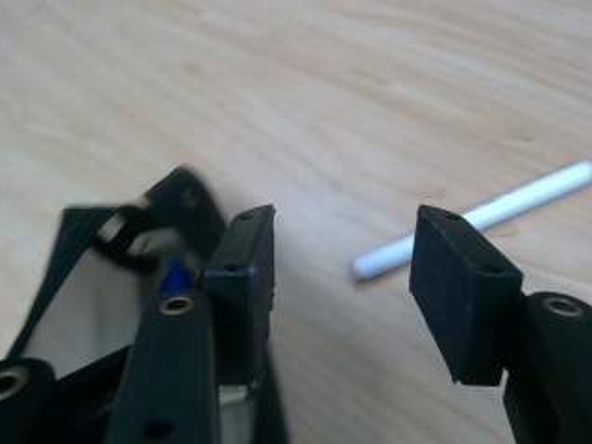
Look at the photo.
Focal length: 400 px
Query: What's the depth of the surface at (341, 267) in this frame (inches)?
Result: 8.4
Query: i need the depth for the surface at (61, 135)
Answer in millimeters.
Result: 292
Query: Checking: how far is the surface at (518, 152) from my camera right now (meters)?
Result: 0.233
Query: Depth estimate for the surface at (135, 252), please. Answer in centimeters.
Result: 22.4
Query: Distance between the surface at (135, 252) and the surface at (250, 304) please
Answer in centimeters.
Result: 17.0
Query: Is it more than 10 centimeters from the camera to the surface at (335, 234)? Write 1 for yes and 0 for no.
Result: 1
